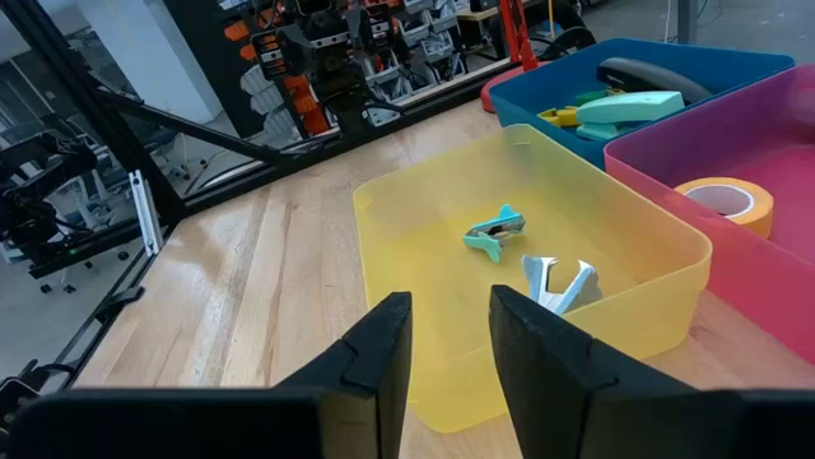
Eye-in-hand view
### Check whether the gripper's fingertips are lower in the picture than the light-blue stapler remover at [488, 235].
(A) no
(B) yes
B

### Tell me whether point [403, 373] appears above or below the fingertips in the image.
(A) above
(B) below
B

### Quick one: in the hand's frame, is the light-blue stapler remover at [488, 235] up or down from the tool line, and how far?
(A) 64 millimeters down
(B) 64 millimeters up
A

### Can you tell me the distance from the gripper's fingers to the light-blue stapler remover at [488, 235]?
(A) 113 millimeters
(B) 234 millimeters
B

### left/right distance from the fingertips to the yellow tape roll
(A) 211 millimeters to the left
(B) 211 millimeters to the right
B

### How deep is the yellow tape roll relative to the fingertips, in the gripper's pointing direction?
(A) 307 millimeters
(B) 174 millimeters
B

